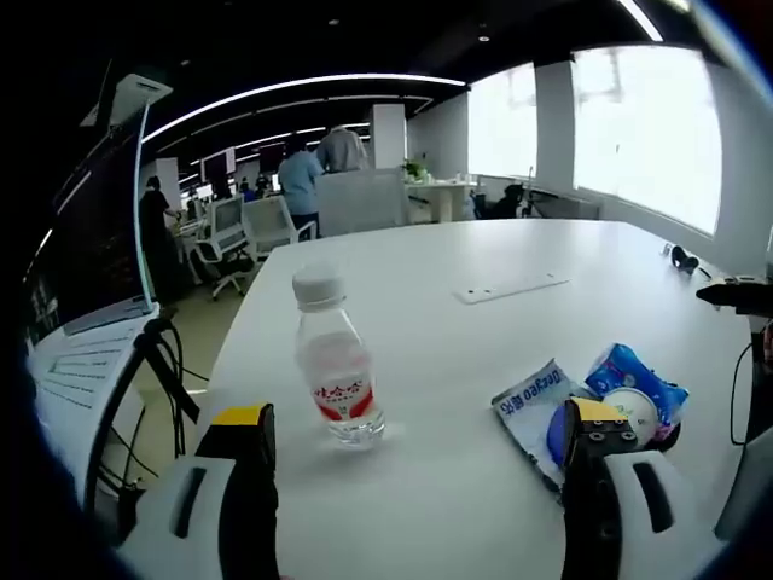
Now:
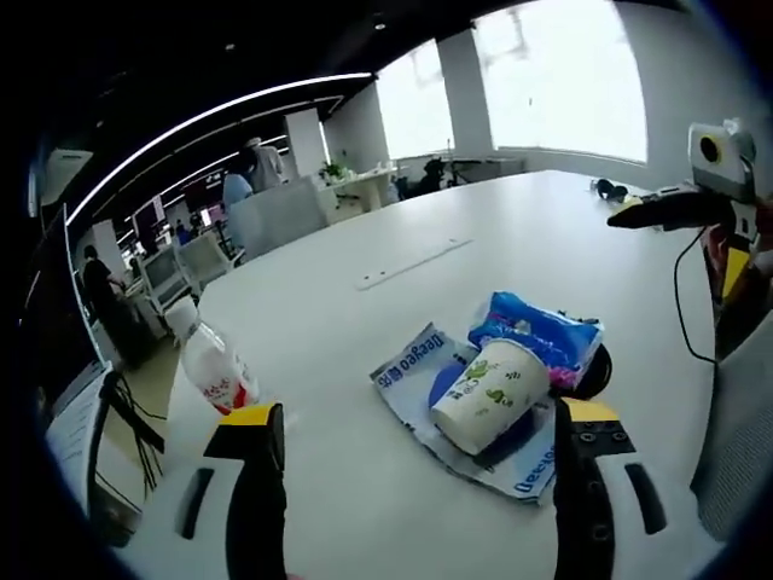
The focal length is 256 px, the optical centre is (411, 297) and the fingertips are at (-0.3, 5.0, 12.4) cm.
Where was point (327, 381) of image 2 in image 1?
[437, 393]
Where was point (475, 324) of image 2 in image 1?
[592, 369]
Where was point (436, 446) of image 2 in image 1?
[558, 480]
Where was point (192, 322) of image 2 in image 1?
[331, 299]
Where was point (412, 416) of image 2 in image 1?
[534, 447]
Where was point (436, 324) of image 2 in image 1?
[556, 360]
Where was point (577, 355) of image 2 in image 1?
[669, 413]
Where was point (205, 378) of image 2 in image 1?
[328, 374]
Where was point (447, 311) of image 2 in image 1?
[556, 348]
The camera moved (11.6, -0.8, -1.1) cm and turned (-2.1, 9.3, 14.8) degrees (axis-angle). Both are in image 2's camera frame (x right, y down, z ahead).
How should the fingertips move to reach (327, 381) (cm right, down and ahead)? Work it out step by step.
Same point in image 1: (437, 393)
Lens distortion: too large to triangulate
Depth by eye ≈ 29.7 cm
Right of the camera ≈ -10.4 cm
Down from the camera ≈ 10.5 cm
From the fingertips = (right, down, depth) - fingertips = (-10.4, 10.5, 29.7) - (-0.3, 5.0, 12.4) = (-10.1, 5.5, 17.3) cm
Would closing now pinch that exact spot? no
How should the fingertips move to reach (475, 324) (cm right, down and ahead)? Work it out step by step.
Same point in image 1: (592, 369)
Lens distortion: too large to triangulate
Depth by eye ≈ 28.3 cm
Right of the camera ≈ 7.3 cm
Down from the camera ≈ 3.0 cm
From the fingertips = (right, down, depth) - fingertips = (7.3, 3.0, 28.3) - (-0.3, 5.0, 12.4) = (7.6, -2.0, 15.9) cm
Would closing now pinch that exact spot? no
